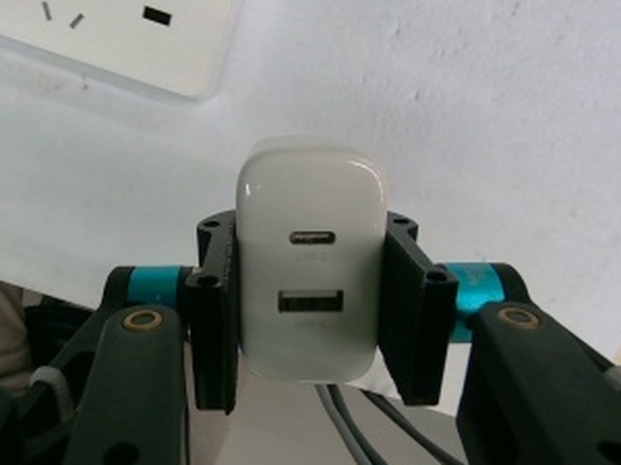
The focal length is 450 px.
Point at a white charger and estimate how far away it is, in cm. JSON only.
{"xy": [311, 195], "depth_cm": 9.5}
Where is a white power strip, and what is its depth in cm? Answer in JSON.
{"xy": [154, 40], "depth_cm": 19.9}
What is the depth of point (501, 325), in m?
0.070
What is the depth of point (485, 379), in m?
0.071
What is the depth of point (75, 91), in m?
0.233
